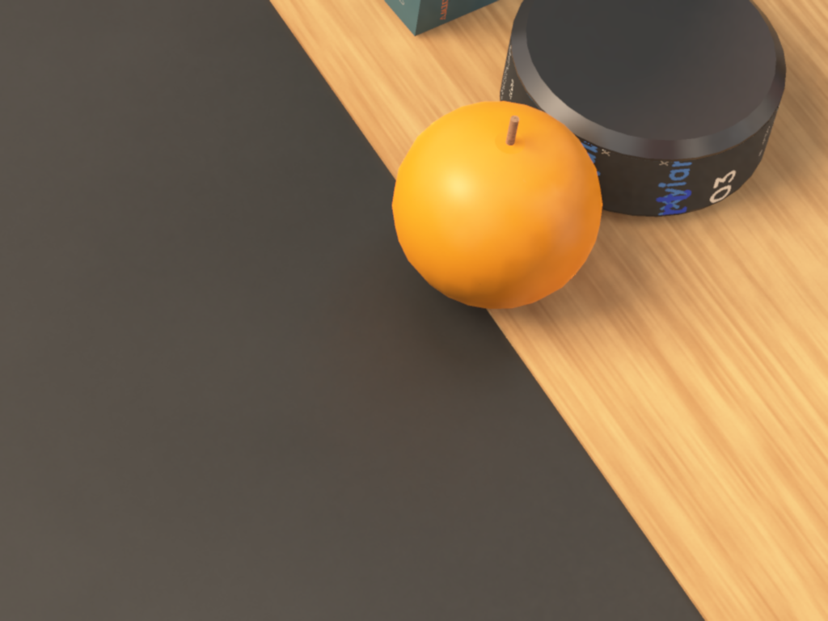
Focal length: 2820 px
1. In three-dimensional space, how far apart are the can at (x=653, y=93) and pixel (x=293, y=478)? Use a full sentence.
The 3D distance between the can at (x=653, y=93) and pixel (x=293, y=478) comes to 6.4 inches.
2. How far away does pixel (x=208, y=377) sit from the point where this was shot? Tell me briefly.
The distance between the lens and pixel (x=208, y=377) is 31.8 inches.
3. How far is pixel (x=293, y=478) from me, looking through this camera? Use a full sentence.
From the look of it, pixel (x=293, y=478) is 31.1 inches from the camera.
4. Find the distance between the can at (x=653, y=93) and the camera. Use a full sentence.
From where the picture was taken, the can at (x=653, y=93) is about 33.3 inches away.
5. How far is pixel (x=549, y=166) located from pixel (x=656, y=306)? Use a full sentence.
The real-world distance between pixel (x=549, y=166) and pixel (x=656, y=306) is approximately 2.7 inches.
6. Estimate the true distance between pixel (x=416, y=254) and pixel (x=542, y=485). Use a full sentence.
Pixel (x=542, y=485) lies at a distance from pixel (x=416, y=254) of about 3.0 inches.
